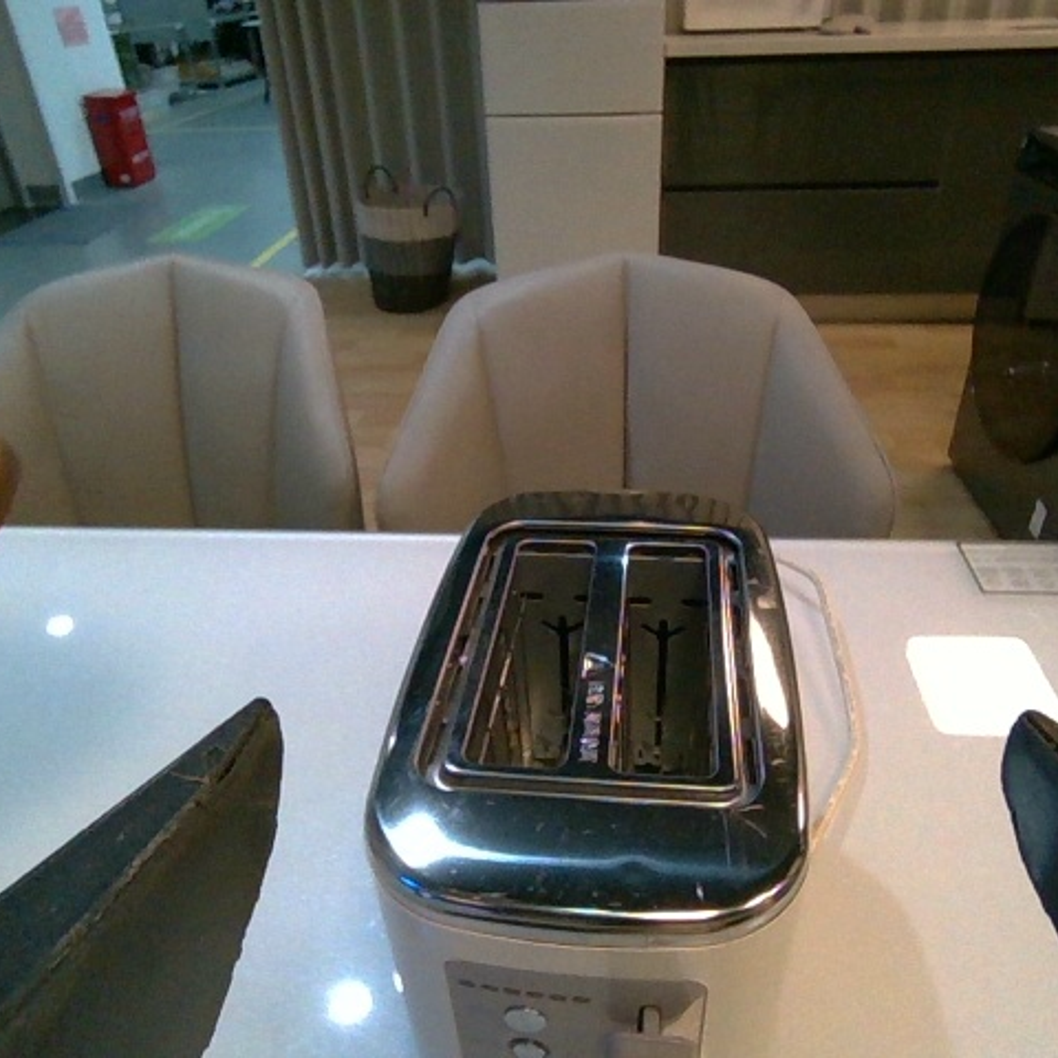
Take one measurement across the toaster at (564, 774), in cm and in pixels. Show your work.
Physical size ≈ 15.1 cm
Endpoints: (375, 774), (803, 774)
Size in the image = 803 - 375 = 428 px
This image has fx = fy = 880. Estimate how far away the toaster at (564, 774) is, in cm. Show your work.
Depth = focal length · physical size / size in the image = 880 · 15.1 / 428 = 31.0 cm
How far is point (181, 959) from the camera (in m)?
0.08
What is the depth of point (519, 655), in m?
0.42
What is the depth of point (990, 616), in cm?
67.9
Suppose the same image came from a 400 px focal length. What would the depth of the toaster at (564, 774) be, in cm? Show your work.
Depth = focal length · physical size / size in the image = 400 · 15.1 / 428 = 14.1 cm
